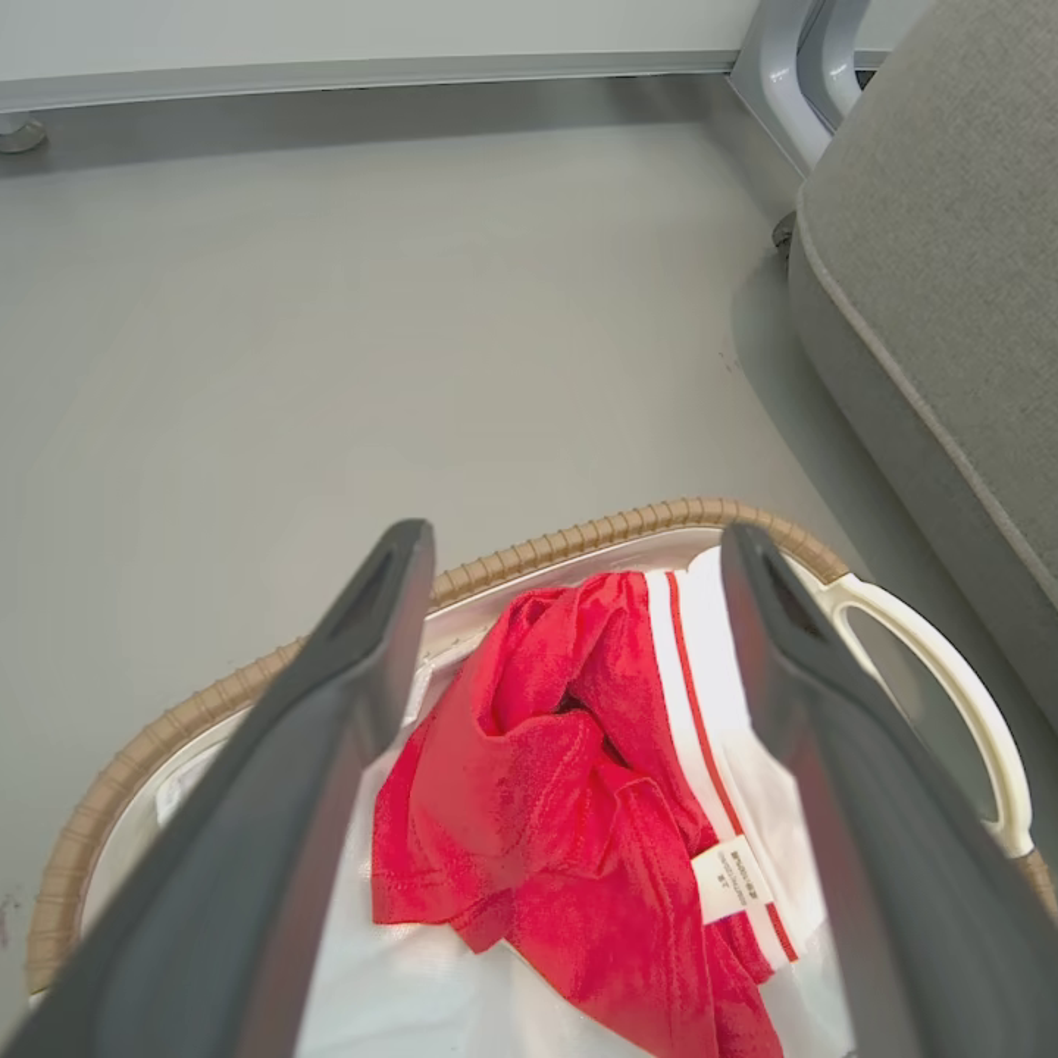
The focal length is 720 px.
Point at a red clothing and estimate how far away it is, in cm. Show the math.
Location: (540, 820)
Edges: (374, 909), (701, 809)
Apparent size = sqrt((701 - 374)^2 + (909 - 809)^2) = 342 px
Physical size: about 13.0 cm
Distance = focal length * physical size / apparent size = 720 * 13.0 / 342 = 27.4 cm
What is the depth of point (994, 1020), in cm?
4.9
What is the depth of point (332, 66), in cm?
47.2
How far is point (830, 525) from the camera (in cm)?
48.7
